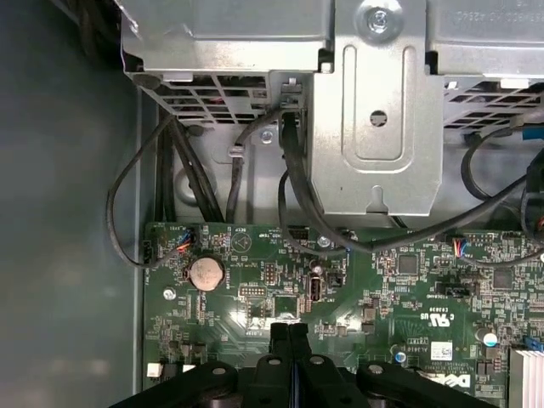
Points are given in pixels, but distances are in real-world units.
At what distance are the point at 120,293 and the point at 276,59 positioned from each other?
0.144 metres

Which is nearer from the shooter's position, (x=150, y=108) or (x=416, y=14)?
(x=416, y=14)

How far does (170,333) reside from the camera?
20.9cm

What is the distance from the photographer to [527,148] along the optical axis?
217mm

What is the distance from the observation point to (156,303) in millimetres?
209

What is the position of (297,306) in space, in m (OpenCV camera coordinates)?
(0.017, 0.060, 0.207)

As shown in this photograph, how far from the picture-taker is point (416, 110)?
123 mm

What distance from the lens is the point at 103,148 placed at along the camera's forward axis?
16.2 centimetres

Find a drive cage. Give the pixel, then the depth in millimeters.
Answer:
[373,110], 124 millimeters

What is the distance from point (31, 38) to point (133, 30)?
0.112 ft

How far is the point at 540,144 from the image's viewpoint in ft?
0.711

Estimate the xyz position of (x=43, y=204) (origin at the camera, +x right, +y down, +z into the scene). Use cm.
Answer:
(-8.0, -0.1, 11.9)

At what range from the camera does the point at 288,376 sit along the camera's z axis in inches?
3.97

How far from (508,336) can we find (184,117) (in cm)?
23.7

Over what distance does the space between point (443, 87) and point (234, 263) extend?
144mm

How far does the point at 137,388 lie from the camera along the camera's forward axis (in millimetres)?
204

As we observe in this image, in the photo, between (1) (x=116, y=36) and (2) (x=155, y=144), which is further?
(2) (x=155, y=144)

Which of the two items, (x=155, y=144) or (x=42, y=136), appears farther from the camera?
(x=155, y=144)
